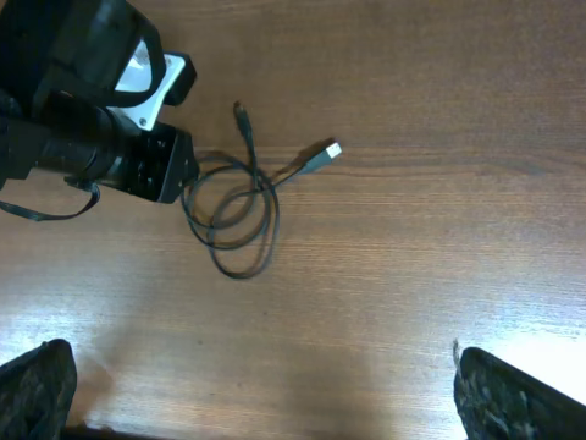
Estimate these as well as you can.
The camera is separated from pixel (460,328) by 402 mm.
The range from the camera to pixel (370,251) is 409 mm.
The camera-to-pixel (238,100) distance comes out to 415 mm.
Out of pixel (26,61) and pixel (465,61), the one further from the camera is pixel (465,61).
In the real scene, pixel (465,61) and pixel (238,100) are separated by 222 mm, point to point.
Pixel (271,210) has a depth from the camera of 421 mm.
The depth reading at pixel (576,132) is 366 mm.
